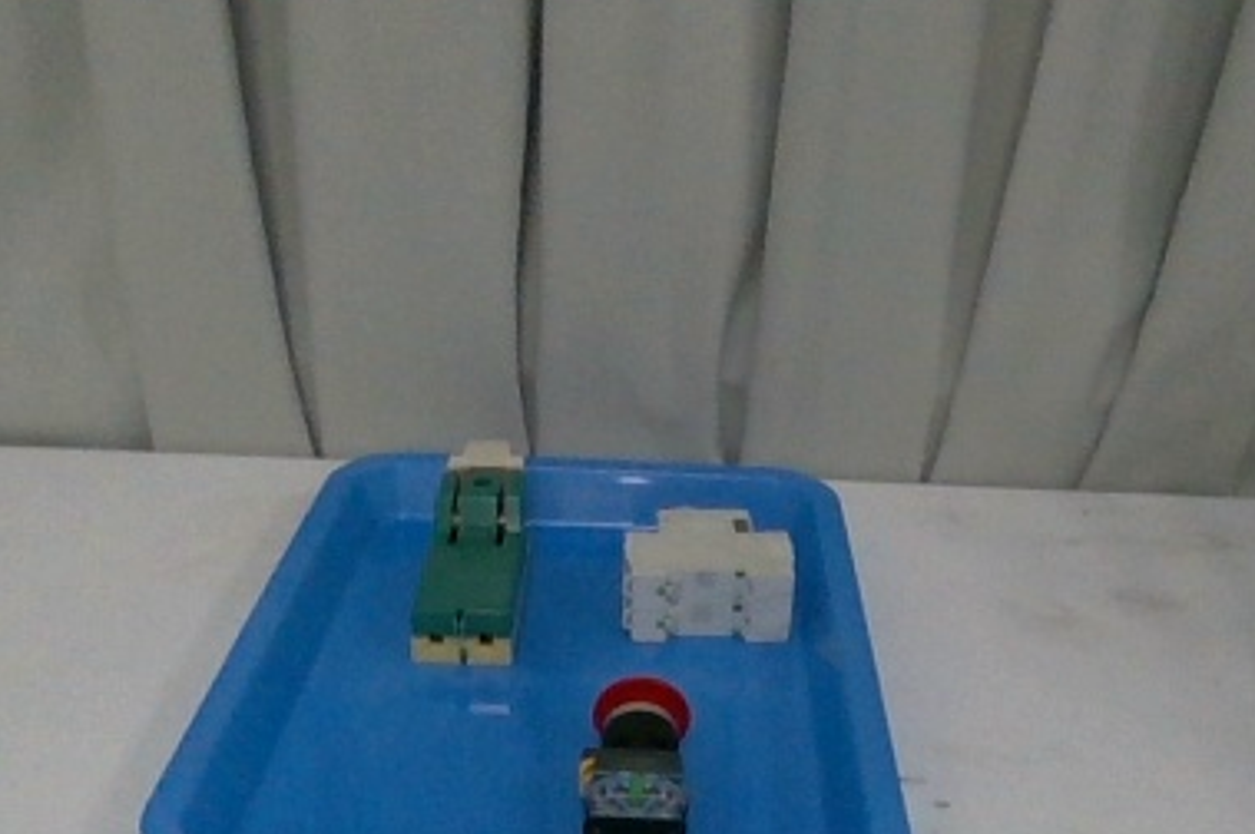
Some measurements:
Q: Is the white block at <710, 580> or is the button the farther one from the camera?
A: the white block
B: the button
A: A: the white block
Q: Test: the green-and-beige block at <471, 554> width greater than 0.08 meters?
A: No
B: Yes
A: A: No
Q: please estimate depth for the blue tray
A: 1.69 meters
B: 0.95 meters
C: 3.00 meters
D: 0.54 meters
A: D: 0.54 meters
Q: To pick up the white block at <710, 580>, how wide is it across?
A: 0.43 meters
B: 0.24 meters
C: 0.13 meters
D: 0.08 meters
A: D: 0.08 meters
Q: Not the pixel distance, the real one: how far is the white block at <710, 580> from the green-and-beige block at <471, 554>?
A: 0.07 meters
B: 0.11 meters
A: B: 0.11 meters
